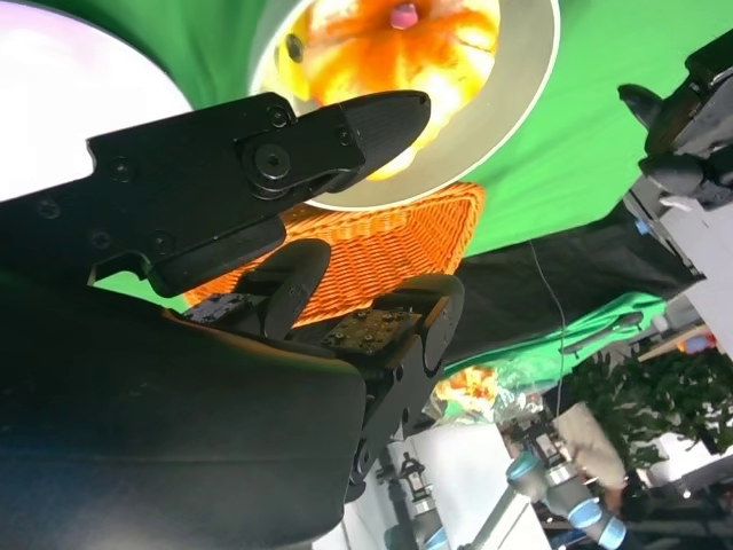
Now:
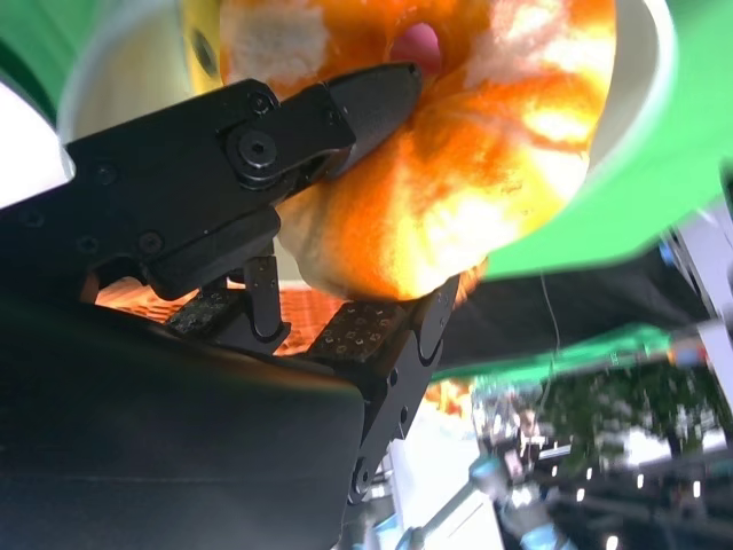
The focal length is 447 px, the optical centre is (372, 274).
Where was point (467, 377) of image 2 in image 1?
[488, 363]
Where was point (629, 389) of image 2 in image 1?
[649, 390]
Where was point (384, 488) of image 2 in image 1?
[427, 503]
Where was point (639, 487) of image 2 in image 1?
[686, 498]
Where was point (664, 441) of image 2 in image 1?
[698, 441]
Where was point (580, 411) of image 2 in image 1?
[605, 420]
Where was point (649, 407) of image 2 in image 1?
[675, 408]
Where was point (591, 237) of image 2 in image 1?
[567, 200]
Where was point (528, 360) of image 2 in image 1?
[540, 340]
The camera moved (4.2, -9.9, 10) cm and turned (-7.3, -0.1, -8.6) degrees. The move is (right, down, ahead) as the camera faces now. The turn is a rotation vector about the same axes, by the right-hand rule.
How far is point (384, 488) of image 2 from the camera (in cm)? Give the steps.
In image 1: (427, 503)
Lens distortion: small
Corrected for the turn = (427, 503) rotated by (7.3, 0.1, 8.6) degrees = (396, 441)
Parallax in y = 441 − 488 = -47 px
Pixels from centre = 441 − 274 = 167 px
Depth = (focal length × move down − pixels from centre × move ahead) ÷ parallax = (447 × (-9.9) − 167 × 10) ÷ (-47) = (-4425.3 − 1670) ÷ (-47) = -6095.3 ÷ (-47) = 129.7 cm
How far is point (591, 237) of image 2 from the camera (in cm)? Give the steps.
In image 1: (567, 200)
Lens distortion: small
Corrected for the turn = (567, 200) rotated by (7.3, 0.1, 8.6) degrees = (586, 171)
Parallax in y = 171 − 237 = -66 px
Pixels from centre = 171 − 274 = -103 px
Depth = (focal length × move down − pixels from centre × move ahead) ÷ parallax = (447 × (-9.9) − (-103) × 10) ÷ (-66) = (-4425.3 − (-1030)) ÷ (-66) = -3395.3 ÷ (-66) = 51.4 cm
